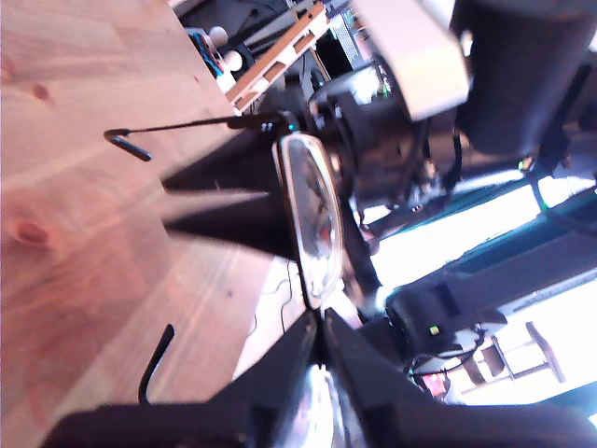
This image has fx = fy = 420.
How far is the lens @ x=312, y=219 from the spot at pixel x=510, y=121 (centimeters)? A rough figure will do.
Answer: distance from the lens @ x=312, y=219 to the spot at pixel x=510, y=121 is roughly 13 centimeters
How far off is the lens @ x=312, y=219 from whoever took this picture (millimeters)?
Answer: The lens @ x=312, y=219 is at a depth of 125 millimeters.
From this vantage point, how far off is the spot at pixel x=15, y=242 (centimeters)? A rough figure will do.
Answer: Along the camera's viewing axis, the spot at pixel x=15, y=242 is 19 centimeters out.
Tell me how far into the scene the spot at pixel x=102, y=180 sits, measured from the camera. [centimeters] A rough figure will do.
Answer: The z-distance from the camera to the spot at pixel x=102, y=180 is 27 centimeters.
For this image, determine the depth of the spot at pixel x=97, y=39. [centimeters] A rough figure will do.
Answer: The camera is separated from the spot at pixel x=97, y=39 by 35 centimeters.
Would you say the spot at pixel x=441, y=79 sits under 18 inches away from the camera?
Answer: yes
